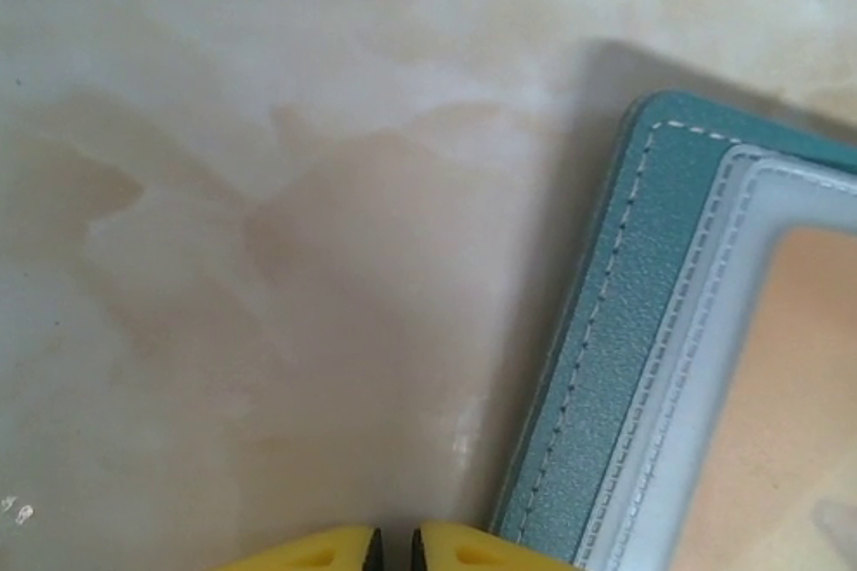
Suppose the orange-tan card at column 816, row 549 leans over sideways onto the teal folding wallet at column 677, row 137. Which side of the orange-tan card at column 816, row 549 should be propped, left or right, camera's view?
left
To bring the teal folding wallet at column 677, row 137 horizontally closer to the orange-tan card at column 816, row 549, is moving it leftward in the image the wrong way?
yes
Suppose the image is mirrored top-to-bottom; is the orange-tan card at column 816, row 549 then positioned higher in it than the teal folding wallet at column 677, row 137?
yes
